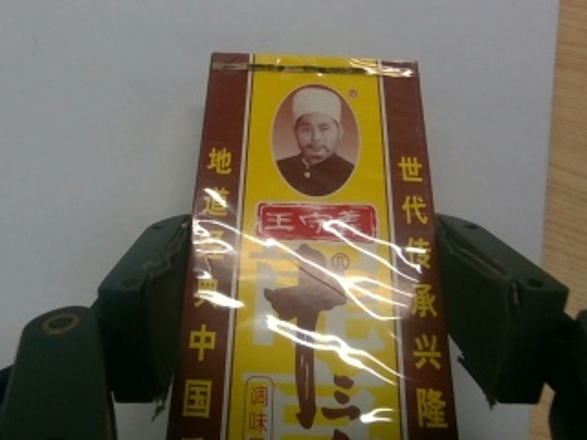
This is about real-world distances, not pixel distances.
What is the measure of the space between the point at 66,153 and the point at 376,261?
0.366 feet

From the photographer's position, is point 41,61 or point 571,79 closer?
point 41,61

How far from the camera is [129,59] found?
0.478 feet

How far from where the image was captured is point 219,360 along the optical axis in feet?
0.258

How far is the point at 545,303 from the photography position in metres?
0.066

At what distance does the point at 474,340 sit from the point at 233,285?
4.8 centimetres

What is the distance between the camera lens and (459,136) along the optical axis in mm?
147

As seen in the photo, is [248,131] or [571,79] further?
[571,79]

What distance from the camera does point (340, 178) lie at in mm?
94

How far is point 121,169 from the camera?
13.3cm

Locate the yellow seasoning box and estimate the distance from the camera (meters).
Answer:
(309,275), 0.086 meters

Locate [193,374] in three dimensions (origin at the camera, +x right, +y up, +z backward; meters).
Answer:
(-0.020, -0.031, -0.077)

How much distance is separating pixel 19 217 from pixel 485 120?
166 mm

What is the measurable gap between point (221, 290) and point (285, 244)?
0.056ft

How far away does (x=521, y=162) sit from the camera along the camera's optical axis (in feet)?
0.480

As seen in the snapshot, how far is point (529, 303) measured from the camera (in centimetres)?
6.6

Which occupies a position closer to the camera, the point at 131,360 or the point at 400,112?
the point at 131,360

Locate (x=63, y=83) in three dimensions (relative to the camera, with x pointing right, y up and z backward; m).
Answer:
(-0.085, 0.050, -0.142)
